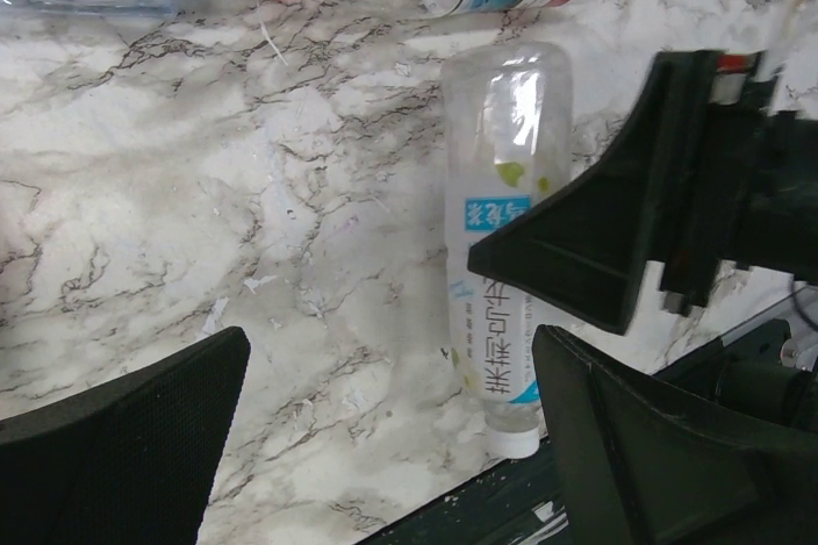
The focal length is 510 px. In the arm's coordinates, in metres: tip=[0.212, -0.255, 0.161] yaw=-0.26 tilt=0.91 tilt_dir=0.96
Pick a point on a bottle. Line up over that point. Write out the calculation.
Bottle: pixel (506, 83)
Spot straight below the gripper: (288, 298)
Error right in the picture: about 0.078 m
Error up in the picture: about 0.101 m
Picture right, in the arm's axes = (cos(yaw), sin(yaw)) = (cos(-0.26), sin(-0.26)) = (0.966, -0.257)
Picture up, in the arm's axes = (-sin(yaw), cos(yaw)) = (0.257, 0.966)
Move = error right * picture right + error up * picture up = 0.078 * (0.966, -0.257) + 0.101 * (0.257, 0.966) = (0.101, 0.078) m
Goal = tip + move = (0.212, -0.255) + (0.101, 0.078) = (0.313, -0.177) m
Length of the move = sqrt(0.101^2 + 0.078^2) = 0.128 m
Lined up before the move (within 0.02 m)? 0.128 >= 0.02, so no
